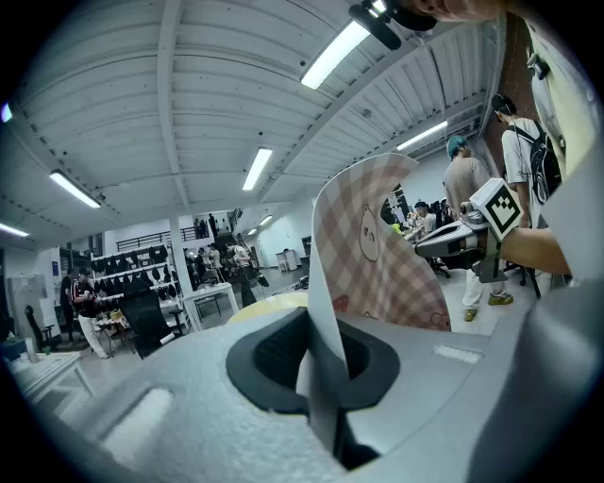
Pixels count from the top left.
does the spot at pixel (279,191) sit further than 8.9 m away from the lens
Reply YES or NO. Answer: NO
Need depth of the spot at pixel (354,151) from the camera. Answer: 2.95 m
Tell me how far into the scene the spot at pixel (218,208) sits, measured from the camera. Answer: 3.62 m
The spot at pixel (171,227) is how far from the spot at pixel (325,143)? Answer: 4.06 m
If I drew a straight line from the spot at pixel (224,317) to the spot at pixel (354,151), how long would it be? Answer: 4.78 m
What's the as-the-crow-flies distance from the spot at pixel (279,191) to the spot at pixel (293,174)? Answer: 0.99 m
How far into the scene is the spot at pixel (325,143), counting from the camera? Answer: 2.51 m
